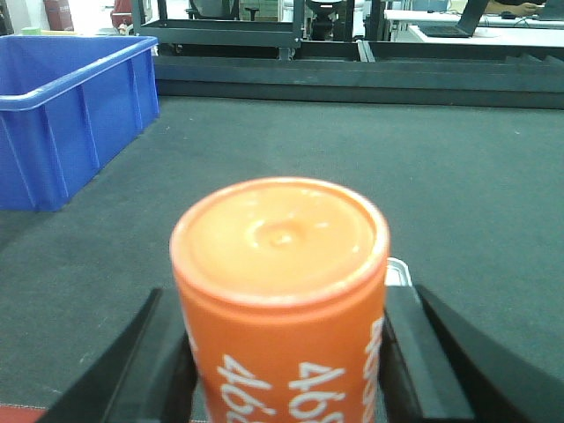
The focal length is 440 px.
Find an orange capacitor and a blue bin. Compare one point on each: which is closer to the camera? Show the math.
Orange capacitor: at (280, 292), depth ≈ 7.5 cm
Blue bin: at (62, 115), depth ≈ 61.9 cm
Comparison: 7.5 < 61.9
Answer: orange capacitor
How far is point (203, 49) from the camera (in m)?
1.800
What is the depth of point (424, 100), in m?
1.060
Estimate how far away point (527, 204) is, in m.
0.655
